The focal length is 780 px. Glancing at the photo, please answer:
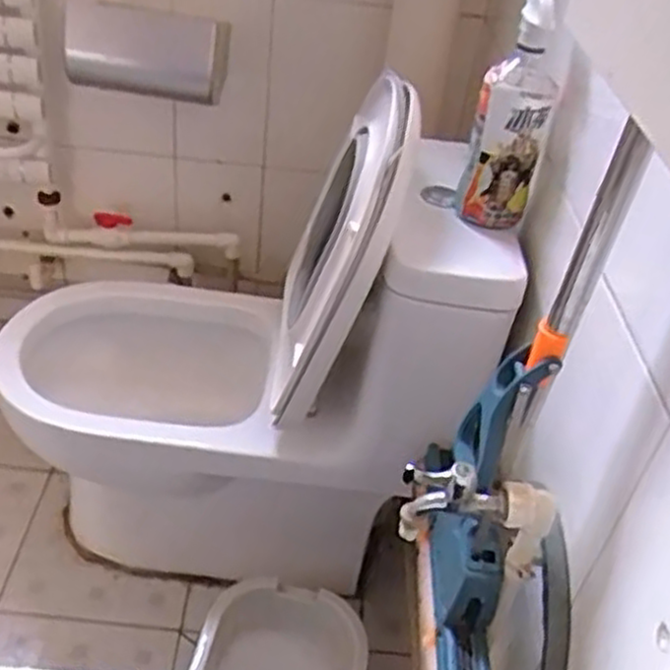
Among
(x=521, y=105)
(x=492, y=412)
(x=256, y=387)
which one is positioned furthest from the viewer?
(x=256, y=387)

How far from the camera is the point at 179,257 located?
1.679 metres

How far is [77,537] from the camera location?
1.390 meters

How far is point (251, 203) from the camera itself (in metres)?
1.652

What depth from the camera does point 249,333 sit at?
1349 millimetres

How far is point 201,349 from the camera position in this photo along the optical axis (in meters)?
1.370

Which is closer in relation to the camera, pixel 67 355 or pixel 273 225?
pixel 67 355

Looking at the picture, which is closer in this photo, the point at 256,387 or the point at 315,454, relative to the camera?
the point at 315,454

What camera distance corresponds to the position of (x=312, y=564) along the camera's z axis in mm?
1214

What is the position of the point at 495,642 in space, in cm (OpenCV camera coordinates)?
(16.3, 31.5, 79.6)

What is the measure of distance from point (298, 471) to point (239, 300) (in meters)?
0.393

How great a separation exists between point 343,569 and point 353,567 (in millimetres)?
19

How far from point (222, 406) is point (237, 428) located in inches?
10.56

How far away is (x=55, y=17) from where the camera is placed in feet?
4.349

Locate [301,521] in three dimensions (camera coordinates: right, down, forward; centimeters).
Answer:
(-5.0, 28.0, 116.2)

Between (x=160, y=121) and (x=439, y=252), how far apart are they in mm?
828

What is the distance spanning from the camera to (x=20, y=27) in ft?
4.402

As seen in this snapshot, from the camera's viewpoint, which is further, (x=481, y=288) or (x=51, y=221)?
(x=51, y=221)

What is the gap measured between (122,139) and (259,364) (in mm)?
606

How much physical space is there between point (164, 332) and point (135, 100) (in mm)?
519

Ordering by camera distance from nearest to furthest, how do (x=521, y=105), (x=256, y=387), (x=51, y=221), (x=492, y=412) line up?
(x=492, y=412)
(x=521, y=105)
(x=256, y=387)
(x=51, y=221)

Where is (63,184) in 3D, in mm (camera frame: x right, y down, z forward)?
(-569, -315, 1618)

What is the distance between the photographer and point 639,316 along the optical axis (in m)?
0.893
